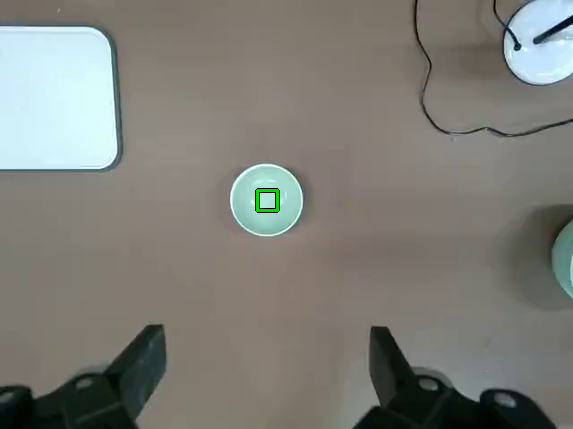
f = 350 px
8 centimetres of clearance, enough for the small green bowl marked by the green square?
No
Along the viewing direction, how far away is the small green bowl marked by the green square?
62 centimetres
